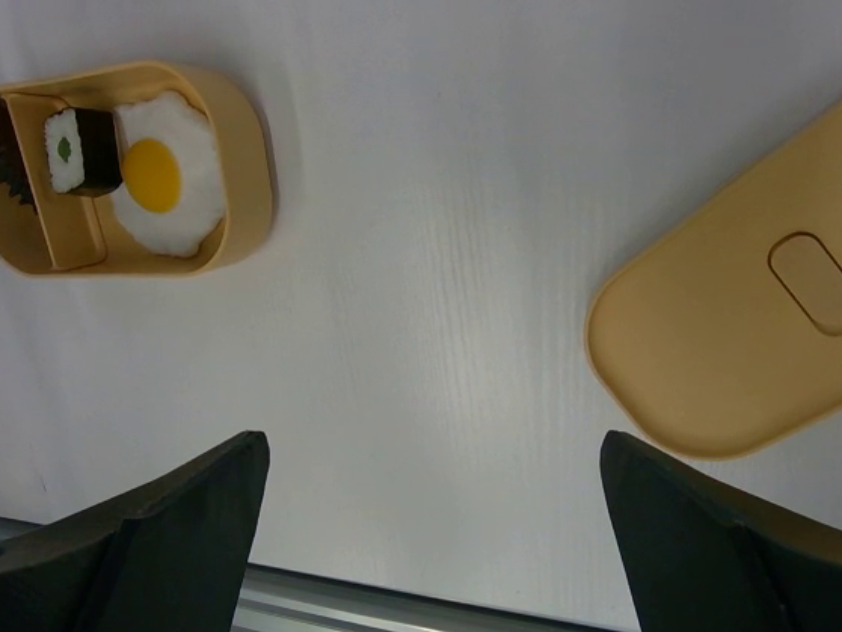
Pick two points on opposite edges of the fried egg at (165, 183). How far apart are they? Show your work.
Physical span ≈ 8.3 cm
Endpoints: (153, 99), (176, 256)
Span in the image = √((176 - 153)² + (256 - 99)²) = 159 px
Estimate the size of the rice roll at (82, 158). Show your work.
Physical span ≈ 4.3 cm
Endpoints: (77, 109), (87, 195)
Span in the image = √((87 - 77)² + (195 - 109)²) = 87 px
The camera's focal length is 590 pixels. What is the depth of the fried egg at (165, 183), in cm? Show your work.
Depth = focal length × physical span / span in the image = 590 × 8.3 / 159 = 30.8 cm
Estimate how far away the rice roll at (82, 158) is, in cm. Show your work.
Depth = focal length × physical span / span in the image = 590 × 4.3 / 87 = 29.2 cm
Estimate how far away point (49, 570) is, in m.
0.068
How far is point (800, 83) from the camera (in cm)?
21.8
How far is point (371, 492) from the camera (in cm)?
36.2
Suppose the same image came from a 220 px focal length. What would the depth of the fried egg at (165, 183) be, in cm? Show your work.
Depth = focal length × physical span / span in the image = 220 × 8.3 / 159 = 11.5 cm
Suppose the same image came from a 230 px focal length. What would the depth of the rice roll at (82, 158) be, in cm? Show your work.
Depth = focal length × physical span / span in the image = 230 × 4.3 / 87 = 11.4 cm
